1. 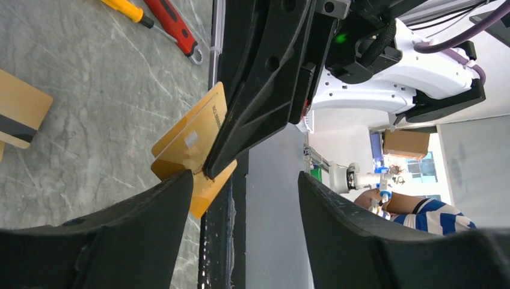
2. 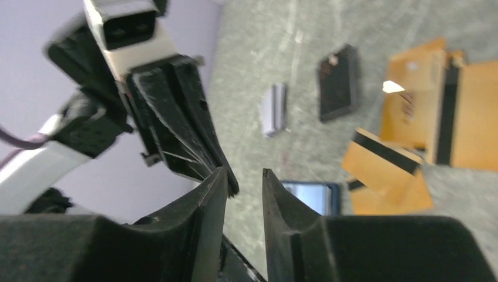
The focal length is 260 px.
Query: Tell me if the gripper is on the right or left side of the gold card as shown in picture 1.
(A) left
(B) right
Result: B
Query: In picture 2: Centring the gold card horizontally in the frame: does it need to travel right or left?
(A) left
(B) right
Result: A
